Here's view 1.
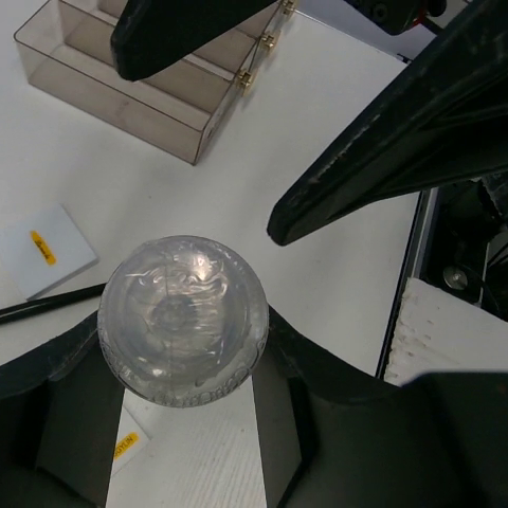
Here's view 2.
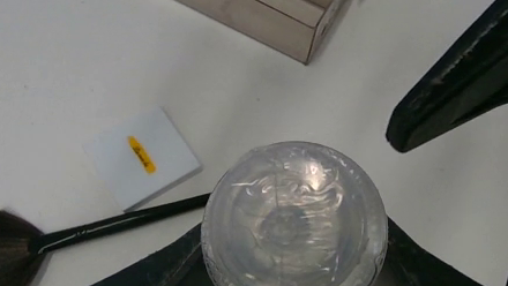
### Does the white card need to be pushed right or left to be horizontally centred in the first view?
Right

